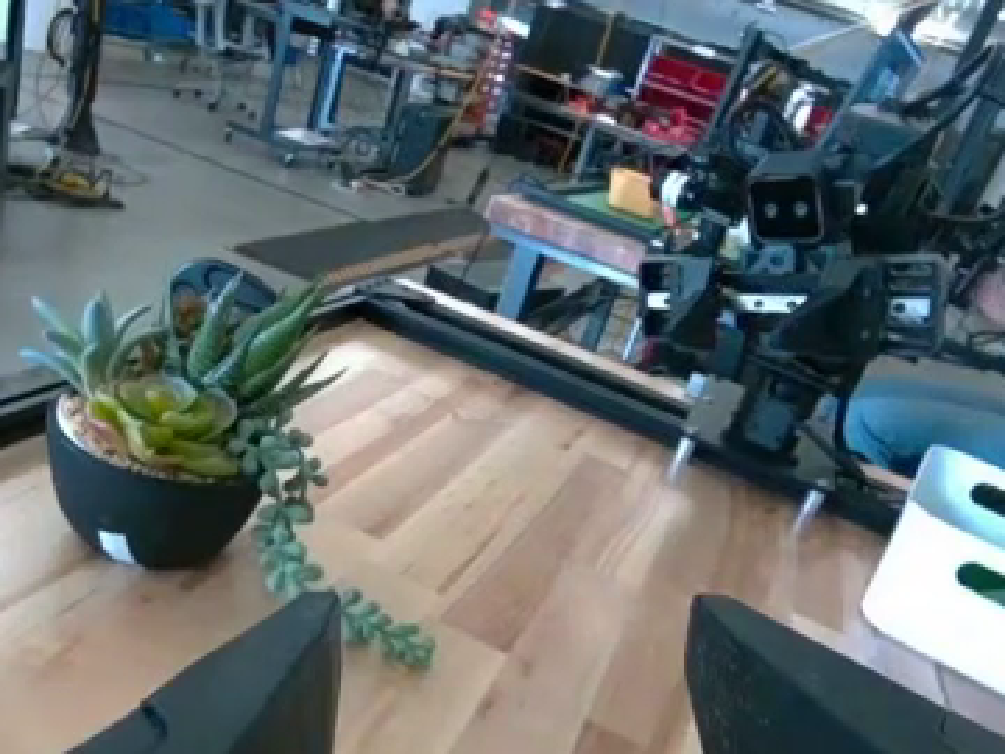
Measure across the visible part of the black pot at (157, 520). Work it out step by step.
Real size ≈ 8.0 cm
Edge pixels: (52, 471), (229, 537)
Size in the image = √((229 - 52)² + (537 - 471)²) = 189 px
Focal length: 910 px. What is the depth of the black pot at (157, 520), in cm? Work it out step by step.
Distance = focal length × real size / size in the image = 910 × 8.0 / 189 = 38.5 cm
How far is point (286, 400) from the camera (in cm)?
42.5
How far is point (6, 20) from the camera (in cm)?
393.3
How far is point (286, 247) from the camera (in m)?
4.133
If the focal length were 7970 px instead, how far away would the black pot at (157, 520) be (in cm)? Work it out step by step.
Distance = focal length × real size / size in the image = 7970 × 8.0 / 189 = 337.4 cm
